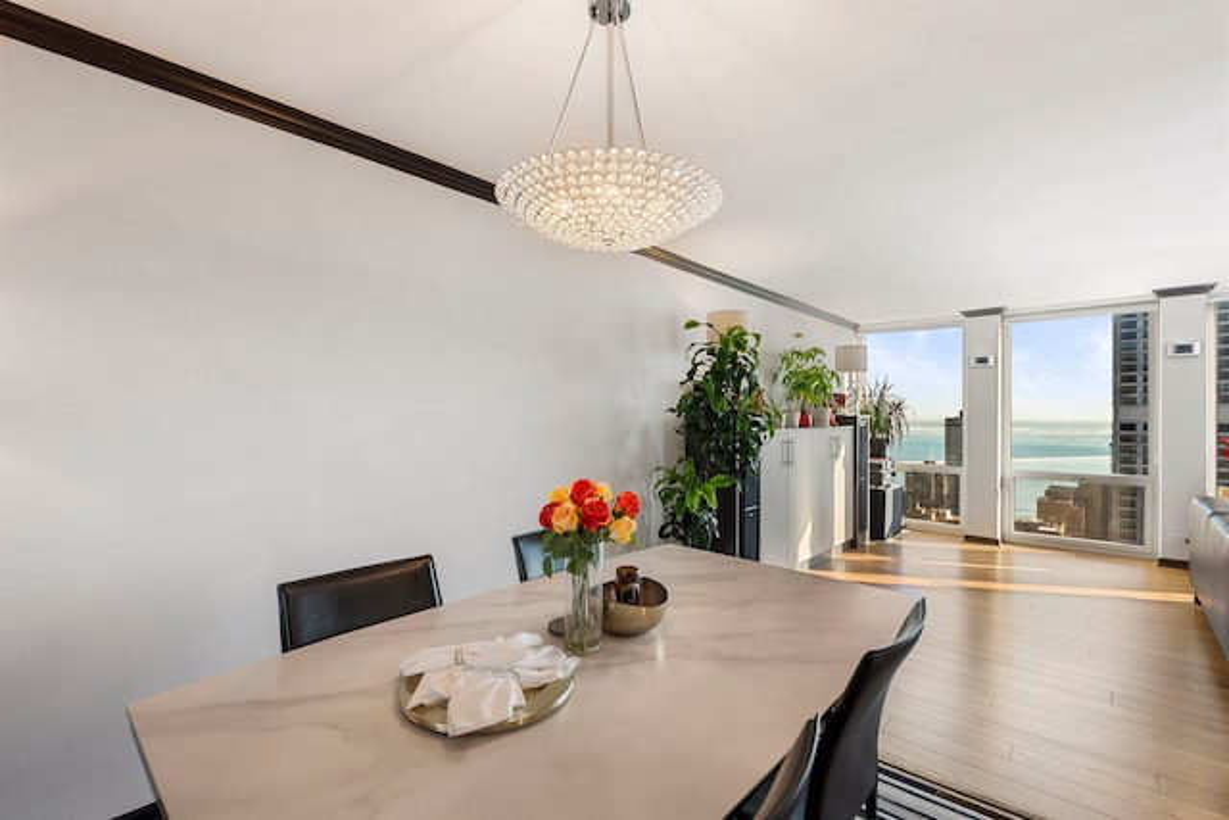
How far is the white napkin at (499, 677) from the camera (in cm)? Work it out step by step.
Edge pixels: (400, 694), (578, 664)
True size ≈ 38.4 cm
Apparent size = √((578 − 400)² + (694 − 664)²) = 181 px
Focal length ≈ 560 px
Distance from the camera = focal length × true size / apparent size = 560 × 38.4 / 181 = 118.8 cm
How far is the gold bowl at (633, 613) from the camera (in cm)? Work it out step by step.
Edge pixels: (603, 606), (667, 606)
True size ≈ 16.9 cm
Apparent size = 667 − 603 = 64 px
Distance from the camera = focal length × true size / apparent size = 560 × 16.9 / 64 = 147.9 cm
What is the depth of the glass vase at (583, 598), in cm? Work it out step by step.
Edge pixels: (596, 545), (594, 649)
True size ≈ 26.0 cm
Apparent size = √((596 − 594)² + (649 − 545)²) = 104 px
Distance from the camera = focal length × true size / apparent size = 560 × 26.0 / 104 = 140.0 cm
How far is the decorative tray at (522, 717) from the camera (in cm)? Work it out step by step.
Edge pixels: (397, 702), (569, 699)
True size ≈ 33.8 cm
Apparent size = √((569 − 397)² + (702 − 699)²) = 172 px
Distance from the camera = focal length × true size / apparent size = 560 × 33.8 / 172 = 110.0 cm
